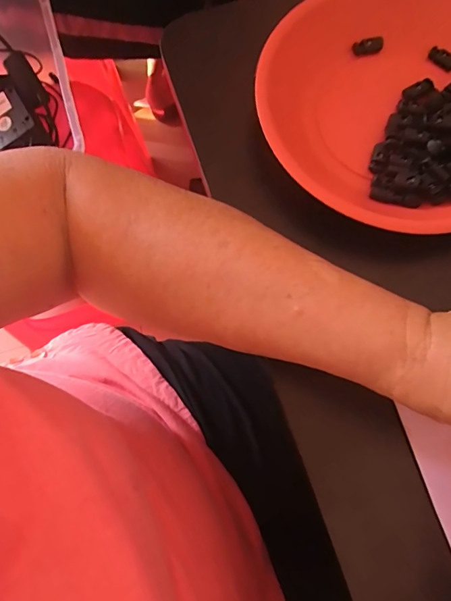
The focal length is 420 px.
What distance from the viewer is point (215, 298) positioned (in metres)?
0.22

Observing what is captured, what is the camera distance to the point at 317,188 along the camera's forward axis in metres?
0.27

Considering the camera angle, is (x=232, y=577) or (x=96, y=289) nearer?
(x=96, y=289)

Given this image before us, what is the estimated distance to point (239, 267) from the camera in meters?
0.21

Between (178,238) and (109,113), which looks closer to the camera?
(178,238)

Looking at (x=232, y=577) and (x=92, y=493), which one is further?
(x=232, y=577)

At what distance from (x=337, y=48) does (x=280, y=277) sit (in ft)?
0.69

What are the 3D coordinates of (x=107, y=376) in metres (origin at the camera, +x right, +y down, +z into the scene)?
(-0.102, 0.066, 0.366)

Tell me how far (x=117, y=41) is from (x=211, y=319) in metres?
0.67

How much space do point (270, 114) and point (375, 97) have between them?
0.09 m

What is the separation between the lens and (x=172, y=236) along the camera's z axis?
0.731ft

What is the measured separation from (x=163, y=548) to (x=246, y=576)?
0.14 metres

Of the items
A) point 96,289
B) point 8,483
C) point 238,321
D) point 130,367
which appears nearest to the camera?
point 8,483

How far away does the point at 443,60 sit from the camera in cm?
30.9

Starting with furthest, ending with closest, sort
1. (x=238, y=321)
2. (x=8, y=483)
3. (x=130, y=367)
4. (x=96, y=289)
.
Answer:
(x=130, y=367) > (x=96, y=289) > (x=238, y=321) > (x=8, y=483)

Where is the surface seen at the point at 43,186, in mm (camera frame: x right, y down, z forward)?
(-96, -60, 224)

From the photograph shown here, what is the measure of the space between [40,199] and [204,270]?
93mm

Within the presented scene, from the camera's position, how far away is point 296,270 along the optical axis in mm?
209

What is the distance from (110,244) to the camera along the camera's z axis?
0.23 metres

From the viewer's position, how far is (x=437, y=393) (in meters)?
0.18

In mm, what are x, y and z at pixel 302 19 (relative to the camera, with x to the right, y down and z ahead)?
(54, -197, 299)

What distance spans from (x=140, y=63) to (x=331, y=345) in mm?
1282

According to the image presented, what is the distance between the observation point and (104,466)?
189mm
